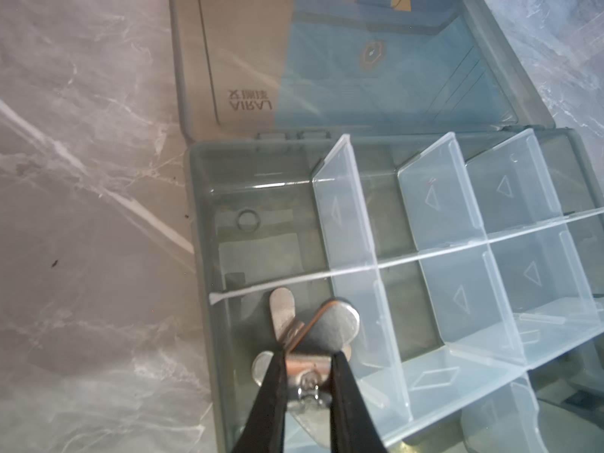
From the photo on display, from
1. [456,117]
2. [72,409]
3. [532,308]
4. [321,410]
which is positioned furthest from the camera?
[456,117]

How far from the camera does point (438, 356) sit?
0.166m

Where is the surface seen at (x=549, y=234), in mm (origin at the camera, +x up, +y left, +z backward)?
(-5, -168, -168)

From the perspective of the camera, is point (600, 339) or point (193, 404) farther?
point (600, 339)

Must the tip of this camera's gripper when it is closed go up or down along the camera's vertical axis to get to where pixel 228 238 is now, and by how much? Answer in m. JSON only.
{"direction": "up", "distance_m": 0.043}

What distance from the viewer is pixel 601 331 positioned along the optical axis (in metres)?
0.148

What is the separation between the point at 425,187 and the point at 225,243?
0.138m

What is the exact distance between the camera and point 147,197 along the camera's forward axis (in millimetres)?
150

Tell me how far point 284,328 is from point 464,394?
0.303 feet

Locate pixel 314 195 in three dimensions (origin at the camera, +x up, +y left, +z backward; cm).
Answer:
(2.0, -0.9, -17.6)

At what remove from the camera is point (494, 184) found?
0.199 meters

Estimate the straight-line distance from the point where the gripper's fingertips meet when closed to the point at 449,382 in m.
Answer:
0.088

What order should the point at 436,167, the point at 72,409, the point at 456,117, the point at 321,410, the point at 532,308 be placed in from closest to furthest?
the point at 321,410, the point at 72,409, the point at 436,167, the point at 532,308, the point at 456,117

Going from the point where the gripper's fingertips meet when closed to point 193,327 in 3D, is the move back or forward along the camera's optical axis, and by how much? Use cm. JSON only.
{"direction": "forward", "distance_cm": 4.9}

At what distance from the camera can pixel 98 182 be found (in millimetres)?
145

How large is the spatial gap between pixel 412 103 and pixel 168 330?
9.66 inches

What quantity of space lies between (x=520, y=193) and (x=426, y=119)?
93mm

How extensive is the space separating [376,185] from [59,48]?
0.711ft

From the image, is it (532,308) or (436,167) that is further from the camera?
(532,308)

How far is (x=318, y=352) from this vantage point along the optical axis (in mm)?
91

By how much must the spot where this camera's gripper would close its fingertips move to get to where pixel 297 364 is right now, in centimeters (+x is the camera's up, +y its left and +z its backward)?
(0.6, 0.3, 0.8)

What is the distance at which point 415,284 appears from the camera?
0.185 metres

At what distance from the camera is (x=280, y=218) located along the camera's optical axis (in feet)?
0.548

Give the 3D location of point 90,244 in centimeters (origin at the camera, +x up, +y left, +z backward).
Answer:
(-0.9, 11.2, -13.8)

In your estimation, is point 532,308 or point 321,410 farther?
point 532,308

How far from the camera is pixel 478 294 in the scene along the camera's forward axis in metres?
0.146

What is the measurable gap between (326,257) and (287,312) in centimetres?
4.2
